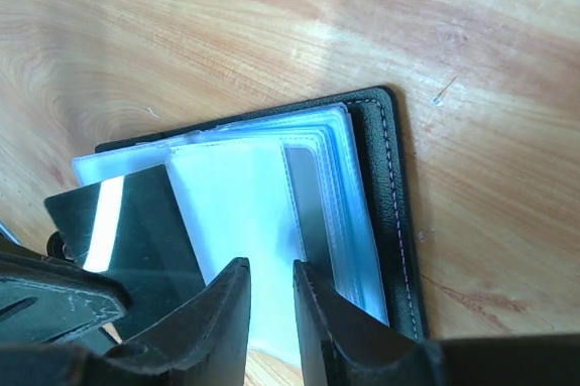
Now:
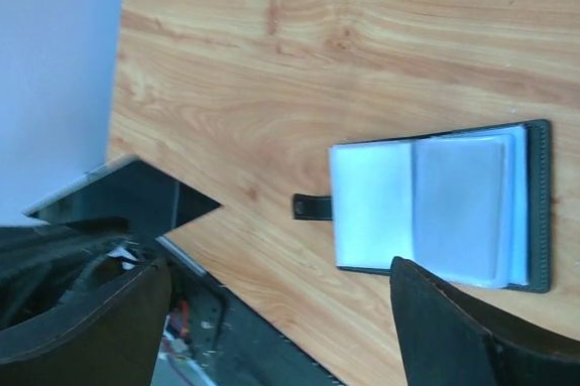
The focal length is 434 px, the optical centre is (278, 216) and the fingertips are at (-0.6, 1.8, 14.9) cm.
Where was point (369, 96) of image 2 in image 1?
[171, 31]
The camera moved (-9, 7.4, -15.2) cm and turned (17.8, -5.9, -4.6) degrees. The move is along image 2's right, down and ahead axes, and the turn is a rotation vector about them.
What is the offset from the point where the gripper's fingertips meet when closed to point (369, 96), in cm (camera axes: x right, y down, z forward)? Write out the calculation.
Same point in image 1: (171, 31)
Lens distortion: small
With the camera's turn undone = (171, 31) rotated by (-17.8, 5.9, 4.6) degrees = (233, 172)
Parallax in x = 233 − 369 = -136 px
Pixels from centre = 233 − 278 = -45 px
Depth = (focal length × move right − pixels from centre × move ahead) / parallax = (434 × (-9) − (-45) × (-15.2)) / (-136) = (-3906 − 684) / (-136) = -4590 / (-136) = 33.8 cm
Right of the camera = (x − centre x) × depth / focal length = (369 − 278) × 33.8 / 434 = 7.1 cm
Down from the camera = (y − centre y) × depth / focal length = (96 − 216) × 33.8 / 434 = -9.3 cm
Offset = (right, down, depth) − fingertips = (7.1, -9.3, 33.8) − (-0.6, 1.8, 14.9) = (7.7, -11.1, 18.9) cm
Between the fingers? no
